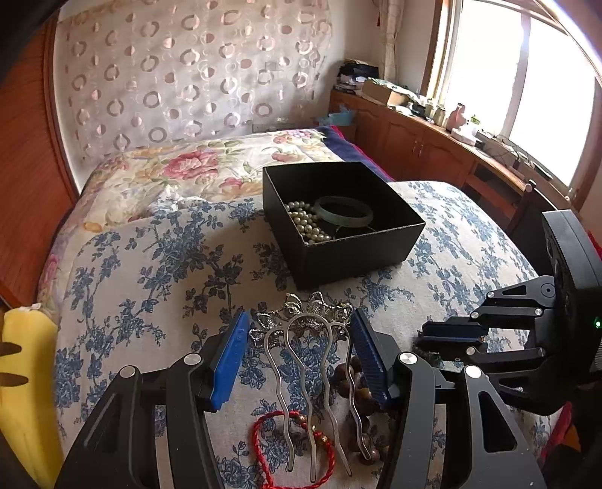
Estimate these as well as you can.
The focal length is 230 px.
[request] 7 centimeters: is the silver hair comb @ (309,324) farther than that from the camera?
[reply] Yes.
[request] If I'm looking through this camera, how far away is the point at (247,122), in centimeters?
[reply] About 174.1 centimeters.
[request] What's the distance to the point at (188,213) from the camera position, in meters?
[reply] About 0.254 meters.
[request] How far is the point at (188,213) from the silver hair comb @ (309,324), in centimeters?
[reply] About 21.2 centimeters.
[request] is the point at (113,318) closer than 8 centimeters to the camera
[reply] No.
